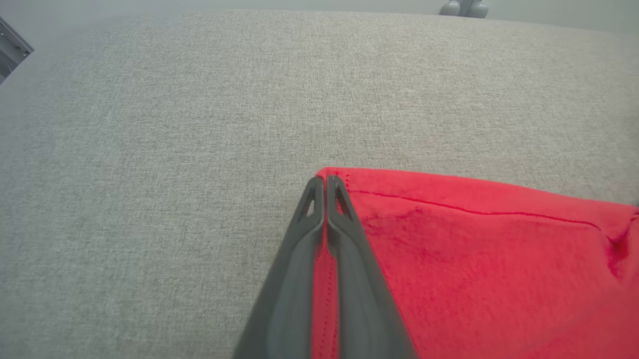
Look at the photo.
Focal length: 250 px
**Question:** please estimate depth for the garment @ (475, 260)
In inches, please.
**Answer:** I'd estimate 5.0 inches.

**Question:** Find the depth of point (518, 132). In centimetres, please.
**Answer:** 17.2 centimetres or so.

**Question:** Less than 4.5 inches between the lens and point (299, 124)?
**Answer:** No.

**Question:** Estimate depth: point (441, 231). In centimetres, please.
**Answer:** Its depth is about 12.9 centimetres.

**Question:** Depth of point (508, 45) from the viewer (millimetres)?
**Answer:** 225 millimetres from the camera.

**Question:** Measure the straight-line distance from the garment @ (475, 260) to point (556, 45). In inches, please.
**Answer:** It comes to 10.1 inches.

